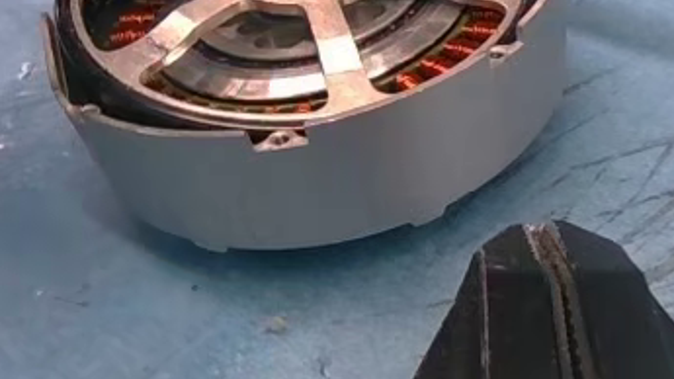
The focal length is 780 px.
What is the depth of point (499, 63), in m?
0.12
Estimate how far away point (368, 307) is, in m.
0.13
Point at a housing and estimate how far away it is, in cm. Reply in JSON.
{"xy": [299, 151], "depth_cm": 11.6}
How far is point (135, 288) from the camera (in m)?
0.14
